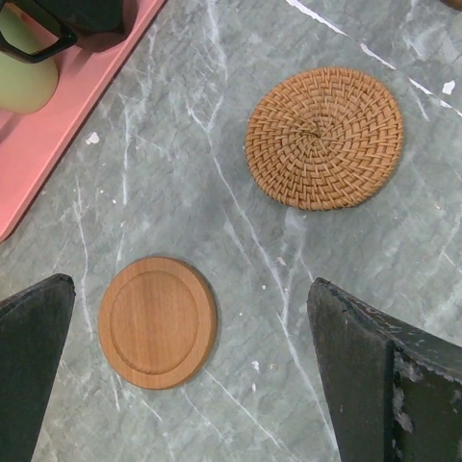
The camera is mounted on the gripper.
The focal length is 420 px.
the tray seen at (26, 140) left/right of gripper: Left.
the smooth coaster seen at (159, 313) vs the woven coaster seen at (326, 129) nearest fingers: The smooth coaster.
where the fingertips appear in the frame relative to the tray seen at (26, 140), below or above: Below.
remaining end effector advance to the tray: 219 mm.
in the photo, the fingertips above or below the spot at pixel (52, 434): Above.
